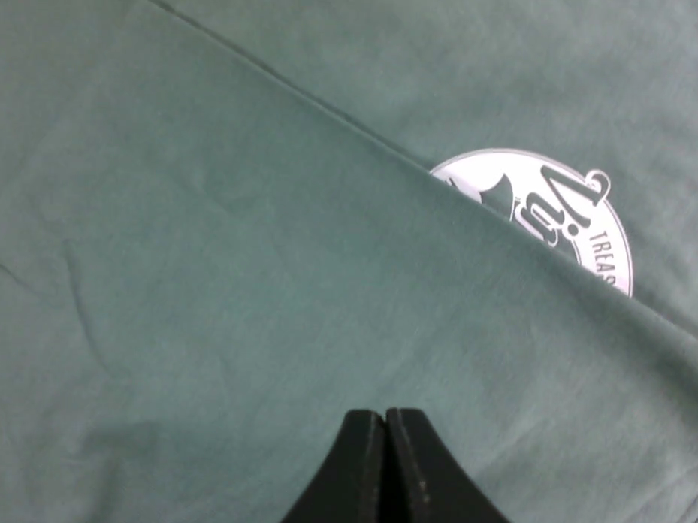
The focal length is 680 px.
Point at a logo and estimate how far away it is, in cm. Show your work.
Position in the image: (533, 190)
Edge pixels: (531, 233), (571, 168)
Size in pixels = √((571 - 531)² + (233 - 168)²) = 76 px
Physical size ≈ 2.6 cm
Depth = focal length × physical size / size in pixels = 680 × 2.6 / 76 = 23.3 cm
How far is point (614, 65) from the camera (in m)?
0.229
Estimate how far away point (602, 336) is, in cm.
21.3
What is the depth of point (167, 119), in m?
0.231
